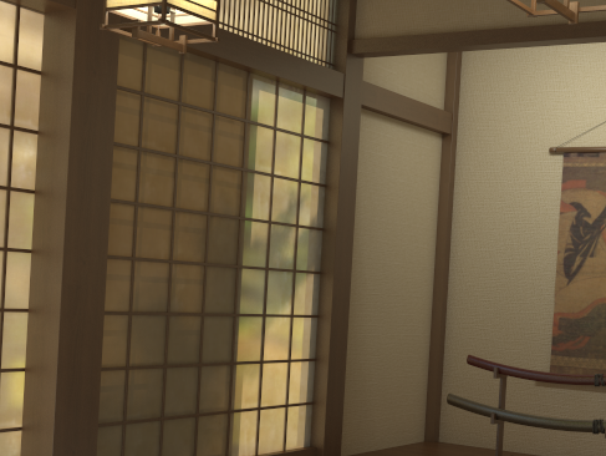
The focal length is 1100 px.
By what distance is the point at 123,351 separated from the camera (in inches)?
199

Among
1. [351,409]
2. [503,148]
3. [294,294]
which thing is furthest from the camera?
[503,148]

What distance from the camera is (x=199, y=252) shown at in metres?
5.48

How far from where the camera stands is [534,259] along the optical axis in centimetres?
714

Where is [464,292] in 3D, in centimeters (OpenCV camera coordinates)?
(109, 43, 740)

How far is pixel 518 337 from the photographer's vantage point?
7.15 metres

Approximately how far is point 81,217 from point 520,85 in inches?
142

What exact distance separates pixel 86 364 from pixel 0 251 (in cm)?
59

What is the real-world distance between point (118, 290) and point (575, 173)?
3.30 m

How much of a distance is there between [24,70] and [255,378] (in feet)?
6.74

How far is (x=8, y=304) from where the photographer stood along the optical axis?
4.66m

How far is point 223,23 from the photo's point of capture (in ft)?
18.4

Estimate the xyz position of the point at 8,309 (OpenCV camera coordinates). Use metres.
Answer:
(-1.22, 0.34, 4.65)

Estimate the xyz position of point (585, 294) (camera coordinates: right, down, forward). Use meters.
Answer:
(1.79, 0.42, 6.90)

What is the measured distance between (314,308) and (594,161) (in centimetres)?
209

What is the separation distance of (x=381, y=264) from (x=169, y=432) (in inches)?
81.7

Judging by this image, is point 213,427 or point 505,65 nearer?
point 213,427

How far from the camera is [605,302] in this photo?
6.82 meters

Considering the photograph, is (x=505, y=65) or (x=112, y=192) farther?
(x=505, y=65)

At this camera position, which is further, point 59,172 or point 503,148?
point 503,148

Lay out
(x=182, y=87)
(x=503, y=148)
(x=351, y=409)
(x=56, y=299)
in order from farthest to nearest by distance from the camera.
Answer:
(x=503, y=148) > (x=351, y=409) > (x=182, y=87) > (x=56, y=299)

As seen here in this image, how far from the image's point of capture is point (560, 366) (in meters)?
6.95

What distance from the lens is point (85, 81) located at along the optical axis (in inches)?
186
